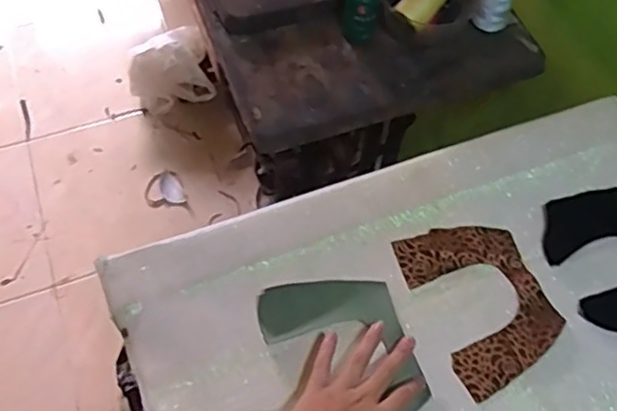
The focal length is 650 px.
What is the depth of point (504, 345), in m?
0.63
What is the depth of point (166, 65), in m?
1.51
